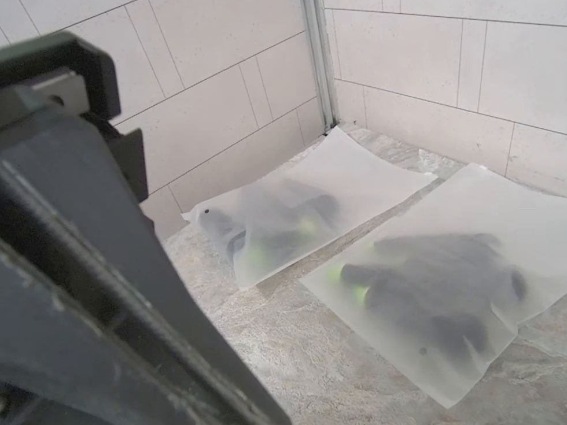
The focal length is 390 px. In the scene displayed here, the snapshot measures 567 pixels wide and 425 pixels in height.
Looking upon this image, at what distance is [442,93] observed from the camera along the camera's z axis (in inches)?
25.24

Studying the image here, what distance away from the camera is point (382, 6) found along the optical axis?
26.34 inches

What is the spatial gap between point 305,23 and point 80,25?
396 mm

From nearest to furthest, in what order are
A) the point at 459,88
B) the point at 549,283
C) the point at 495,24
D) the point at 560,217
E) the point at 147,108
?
the point at 549,283
the point at 560,217
the point at 495,24
the point at 459,88
the point at 147,108

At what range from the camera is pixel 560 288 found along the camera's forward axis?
0.416m

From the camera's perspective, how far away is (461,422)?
341 mm

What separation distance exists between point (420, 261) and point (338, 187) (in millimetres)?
213

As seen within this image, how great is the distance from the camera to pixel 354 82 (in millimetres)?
802

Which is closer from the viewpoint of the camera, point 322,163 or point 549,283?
point 549,283

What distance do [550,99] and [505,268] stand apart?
22.4 centimetres

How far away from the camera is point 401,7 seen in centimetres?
64.0

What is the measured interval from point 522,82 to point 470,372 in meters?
0.378

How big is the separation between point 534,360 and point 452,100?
1.332 feet

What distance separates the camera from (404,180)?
638 millimetres

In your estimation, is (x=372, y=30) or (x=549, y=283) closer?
(x=549, y=283)

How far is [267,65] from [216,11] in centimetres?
12.6

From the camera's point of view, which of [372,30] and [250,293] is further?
[372,30]

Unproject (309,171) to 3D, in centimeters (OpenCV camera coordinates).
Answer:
(5.1, -6.6, 73.3)

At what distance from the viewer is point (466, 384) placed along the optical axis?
14.48 inches

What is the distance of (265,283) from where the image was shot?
1.829 ft

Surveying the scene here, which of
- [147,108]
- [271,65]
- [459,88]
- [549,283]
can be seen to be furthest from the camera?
[271,65]

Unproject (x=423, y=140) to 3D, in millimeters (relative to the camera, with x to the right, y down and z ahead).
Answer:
(260, -120, 718)

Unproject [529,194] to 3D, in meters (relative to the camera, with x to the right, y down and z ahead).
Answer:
(0.353, -0.023, 0.536)
